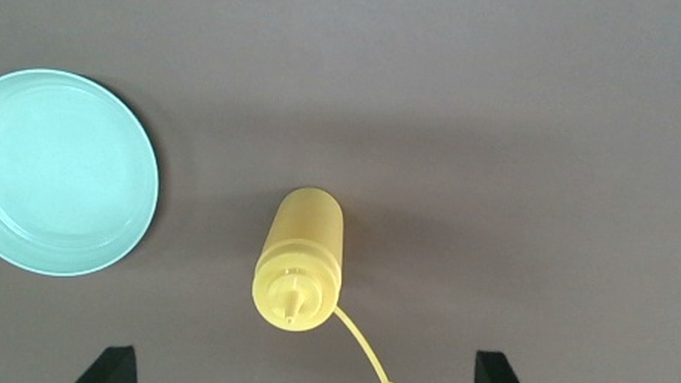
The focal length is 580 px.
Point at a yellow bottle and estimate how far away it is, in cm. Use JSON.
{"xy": [297, 276], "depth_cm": 39.8}
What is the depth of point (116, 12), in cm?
52.4
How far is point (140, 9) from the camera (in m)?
0.523
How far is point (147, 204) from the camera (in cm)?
54.7
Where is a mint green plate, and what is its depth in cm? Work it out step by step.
Pixel: (51, 162)
Endpoints: (51, 70), (51, 273)
Span in the image = 273 - 70 = 203 px
Physical span ≈ 19.8 cm
Depth = focal length × physical span / span in the image = 580 × 19.8 / 203 = 56.6 cm
